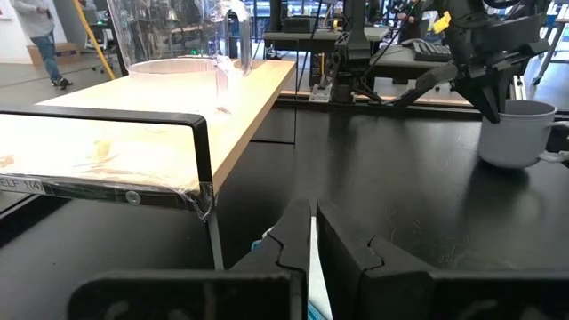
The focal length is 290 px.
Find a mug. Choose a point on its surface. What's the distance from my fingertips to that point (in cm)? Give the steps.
Where the fingertips would meet: at (313, 213), depth: about 11.0 cm
Mug: at (512, 142), depth: about 42.0 cm
Forward = object depth - fingertip depth = 42.0 - 11.0 = 31.0 cm
Right of the fingertips: about 32.3 cm
Down from the fingertips: about -4.9 cm
Total distance = sqrt(forward^2 + right^2 + down^2) = sqrt(31.0^2 + 32.3^2 + (-4.9)^2) = 45.0 cm
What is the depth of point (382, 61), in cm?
105.3
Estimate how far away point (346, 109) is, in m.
0.713
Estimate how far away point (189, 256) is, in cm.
28.9
